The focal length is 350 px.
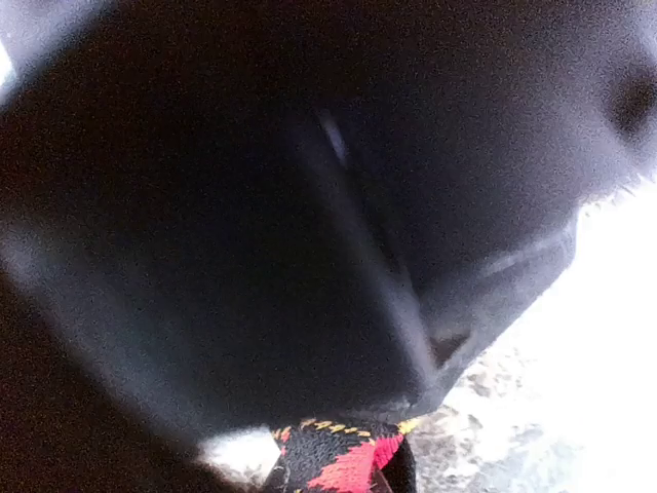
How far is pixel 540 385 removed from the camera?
0.098 m

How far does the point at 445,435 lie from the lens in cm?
9.8

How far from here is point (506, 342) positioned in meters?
0.100

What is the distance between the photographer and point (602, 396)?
0.097 m

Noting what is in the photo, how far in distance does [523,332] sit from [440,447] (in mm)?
46

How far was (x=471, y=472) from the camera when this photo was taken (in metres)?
0.097

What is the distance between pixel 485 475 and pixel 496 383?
36mm

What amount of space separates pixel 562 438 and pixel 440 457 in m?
0.050

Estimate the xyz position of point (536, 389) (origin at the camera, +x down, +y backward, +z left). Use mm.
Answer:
(49, -98, -75)

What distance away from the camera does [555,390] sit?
0.098 metres

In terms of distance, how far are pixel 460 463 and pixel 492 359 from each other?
38mm

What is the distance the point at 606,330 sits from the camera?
9.9 cm

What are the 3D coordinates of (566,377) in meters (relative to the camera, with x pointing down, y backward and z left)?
(0.047, -0.098, -0.088)

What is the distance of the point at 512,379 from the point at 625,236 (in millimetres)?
71

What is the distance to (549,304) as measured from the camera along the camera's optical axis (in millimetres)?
100

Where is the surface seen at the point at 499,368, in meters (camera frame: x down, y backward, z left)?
(0.039, -0.099, -0.059)

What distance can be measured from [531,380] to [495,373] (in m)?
0.016

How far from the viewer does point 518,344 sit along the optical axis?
0.326ft
